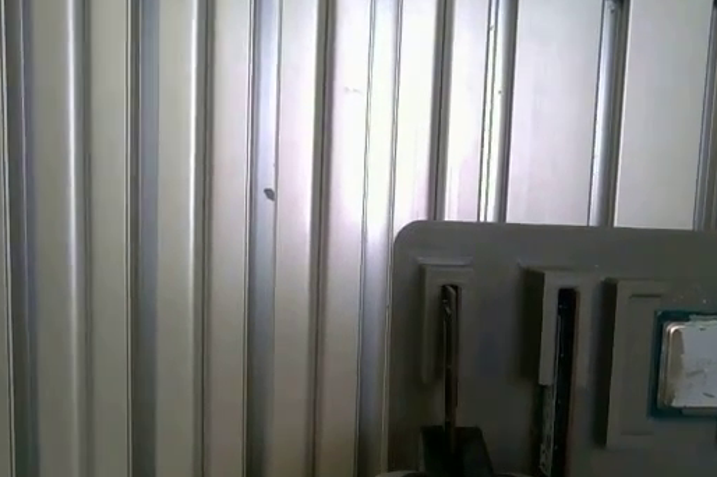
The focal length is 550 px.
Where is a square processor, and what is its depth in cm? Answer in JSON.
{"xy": [705, 353], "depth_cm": 18.1}
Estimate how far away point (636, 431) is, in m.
0.186
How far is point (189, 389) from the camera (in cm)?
19.1
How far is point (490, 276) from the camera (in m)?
0.185
